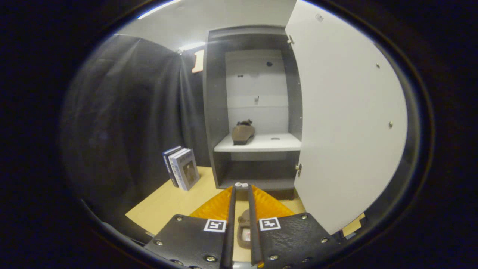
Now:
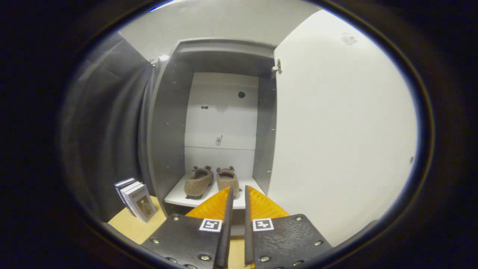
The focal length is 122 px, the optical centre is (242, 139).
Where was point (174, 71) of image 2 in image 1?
[211, 52]
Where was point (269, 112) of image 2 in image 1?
[294, 75]
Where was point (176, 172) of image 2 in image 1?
[223, 128]
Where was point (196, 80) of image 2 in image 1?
[228, 57]
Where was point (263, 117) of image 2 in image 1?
[290, 79]
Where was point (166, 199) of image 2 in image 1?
[216, 146]
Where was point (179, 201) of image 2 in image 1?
[228, 146]
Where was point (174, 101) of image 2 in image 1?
[216, 72]
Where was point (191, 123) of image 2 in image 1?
[230, 90]
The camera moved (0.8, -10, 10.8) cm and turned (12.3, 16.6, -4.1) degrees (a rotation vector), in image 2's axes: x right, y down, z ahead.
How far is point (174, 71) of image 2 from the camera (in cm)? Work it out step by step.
Match in image 1: (211, 52)
Lens distortion: too large to triangulate
Depth ≈ 30.4 cm
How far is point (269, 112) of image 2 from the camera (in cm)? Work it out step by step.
Match in image 1: (294, 75)
Lens distortion: too large to triangulate
Depth ≈ 43.1 cm
